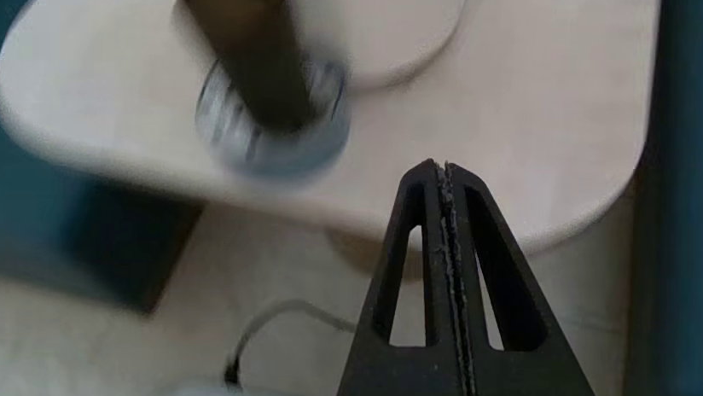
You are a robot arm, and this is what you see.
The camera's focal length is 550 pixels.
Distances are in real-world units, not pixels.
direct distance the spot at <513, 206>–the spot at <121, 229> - 78 cm
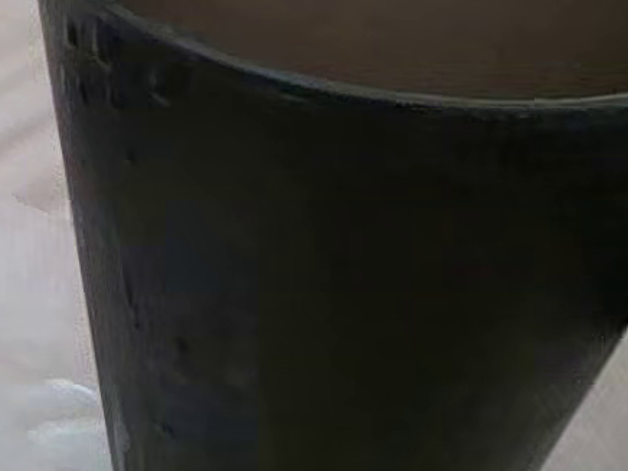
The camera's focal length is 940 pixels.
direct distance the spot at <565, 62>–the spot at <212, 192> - 7 cm
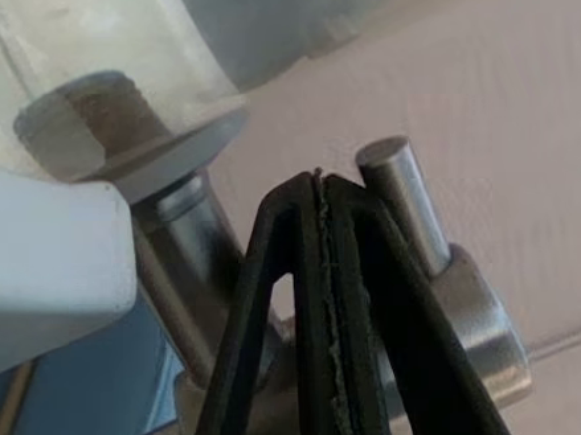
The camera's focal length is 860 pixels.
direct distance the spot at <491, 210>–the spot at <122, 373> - 62 cm
